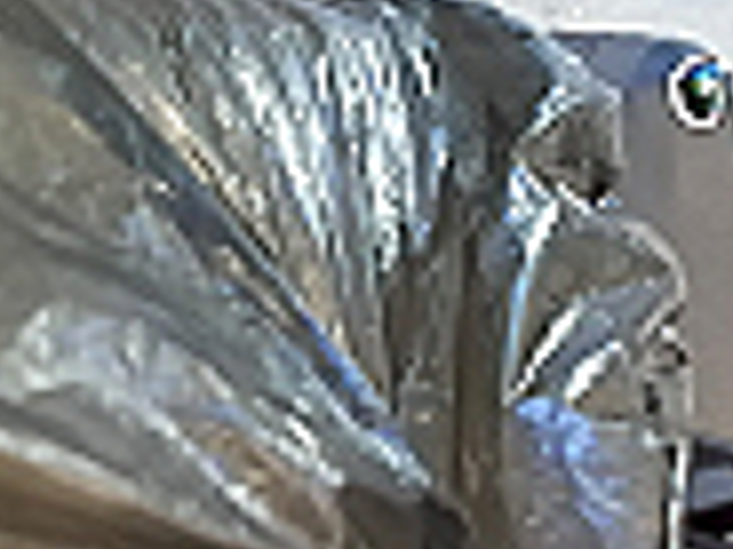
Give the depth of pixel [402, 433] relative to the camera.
12.6 centimetres from the camera.

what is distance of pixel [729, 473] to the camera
About 29.7 centimetres.

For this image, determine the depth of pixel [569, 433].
Around 13.4 centimetres.

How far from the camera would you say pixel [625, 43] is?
60.8 centimetres or so.

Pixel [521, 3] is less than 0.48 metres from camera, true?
no

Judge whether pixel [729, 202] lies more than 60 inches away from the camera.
no

